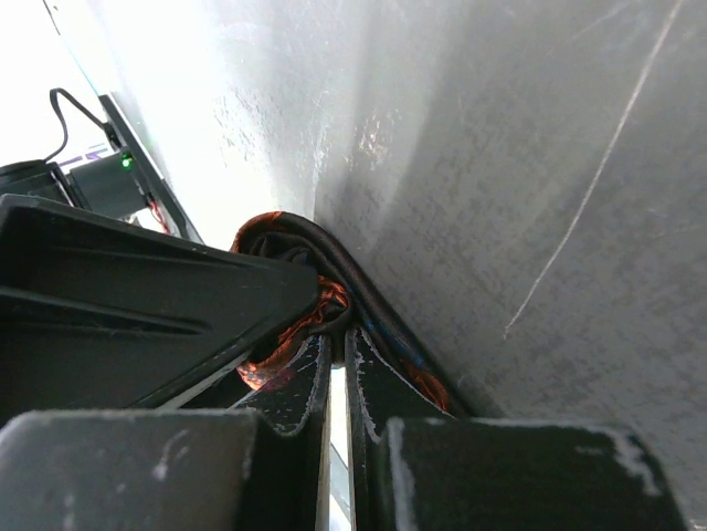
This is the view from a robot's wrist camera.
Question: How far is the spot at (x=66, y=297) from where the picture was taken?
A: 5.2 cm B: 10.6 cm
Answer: B

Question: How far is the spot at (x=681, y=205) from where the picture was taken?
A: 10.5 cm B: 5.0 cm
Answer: B

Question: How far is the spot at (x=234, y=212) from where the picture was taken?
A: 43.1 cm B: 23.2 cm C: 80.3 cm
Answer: B

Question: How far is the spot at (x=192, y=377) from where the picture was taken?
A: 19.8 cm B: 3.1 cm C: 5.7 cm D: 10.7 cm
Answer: D

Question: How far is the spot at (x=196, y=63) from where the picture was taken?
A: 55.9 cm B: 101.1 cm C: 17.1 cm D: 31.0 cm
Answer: C

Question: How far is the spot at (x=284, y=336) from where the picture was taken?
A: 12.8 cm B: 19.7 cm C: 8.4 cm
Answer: A

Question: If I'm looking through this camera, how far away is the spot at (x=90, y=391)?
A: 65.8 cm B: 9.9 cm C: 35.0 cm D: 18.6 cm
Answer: B

